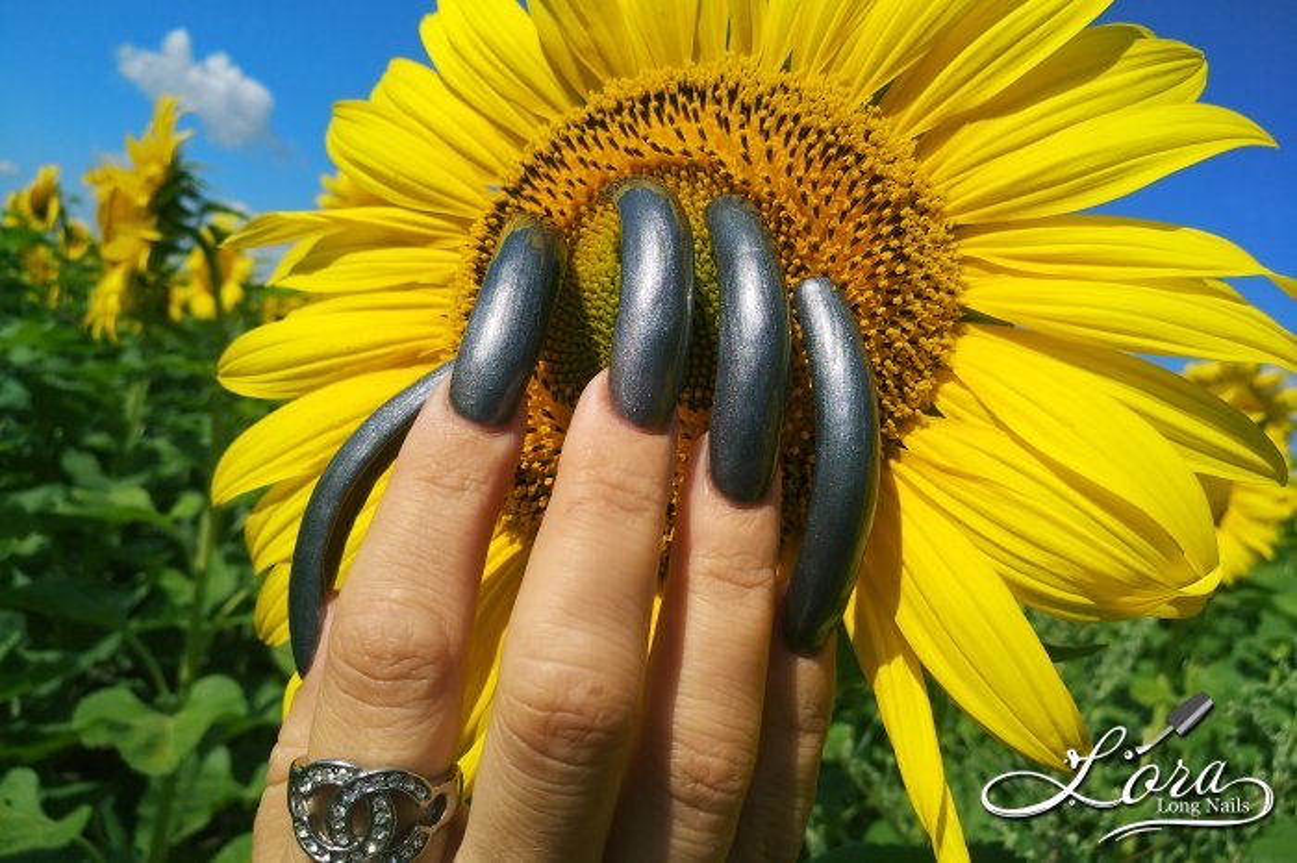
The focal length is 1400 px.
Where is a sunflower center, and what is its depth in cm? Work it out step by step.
Pixel: (803, 208)
Edges: (473, 245), (951, 237)
Size in pixels = √((951 - 473)² + (245 - 237)²) = 478 px
Physical size ≈ 7.4 cm
Depth = focal length × physical size / size in pixels = 1400 × 7.4 / 478 = 21.7 cm
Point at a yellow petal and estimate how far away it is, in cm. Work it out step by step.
Pixel: (1105, 249)
Edges: (957, 237), (1271, 275)
Size in pixels = √((1271 - 957)² + (275 - 237)²) = 316 px
Physical size ≈ 4.6 cm
Depth = focal length × physical size / size in pixels = 1400 × 4.6 / 316 = 20.4 cm
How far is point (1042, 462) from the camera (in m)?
0.202
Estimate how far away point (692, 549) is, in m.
0.177
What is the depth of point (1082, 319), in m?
0.200
